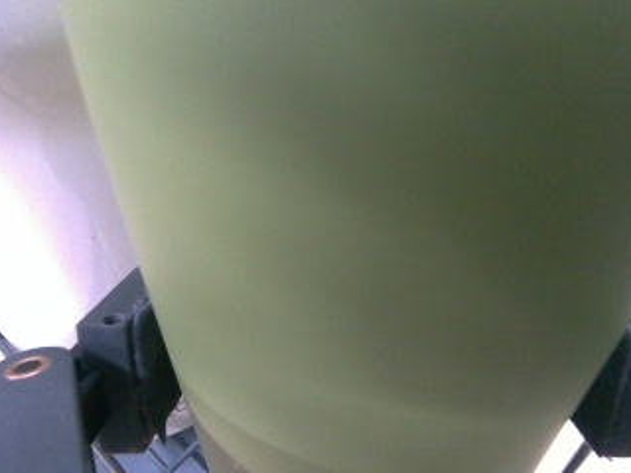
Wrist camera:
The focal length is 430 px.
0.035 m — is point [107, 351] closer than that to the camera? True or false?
False.
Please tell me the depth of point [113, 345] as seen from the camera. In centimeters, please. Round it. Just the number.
7
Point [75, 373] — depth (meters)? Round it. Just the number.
0.06
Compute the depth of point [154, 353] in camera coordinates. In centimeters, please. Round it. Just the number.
7
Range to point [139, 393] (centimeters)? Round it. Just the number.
7
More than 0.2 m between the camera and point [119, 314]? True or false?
False.
